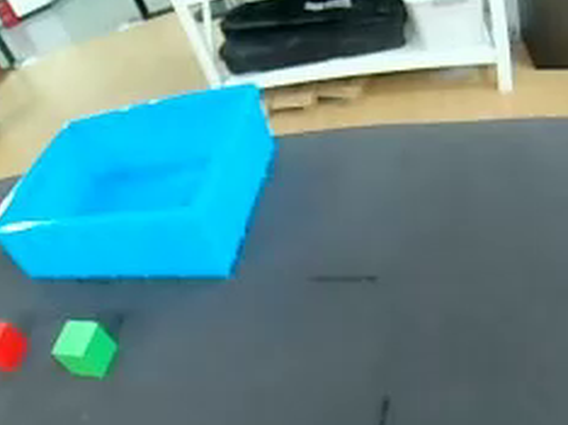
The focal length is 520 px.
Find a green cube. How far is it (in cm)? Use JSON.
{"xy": [83, 350], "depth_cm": 35.5}
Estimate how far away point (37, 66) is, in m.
3.557
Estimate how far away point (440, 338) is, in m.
0.288
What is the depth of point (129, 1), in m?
3.384
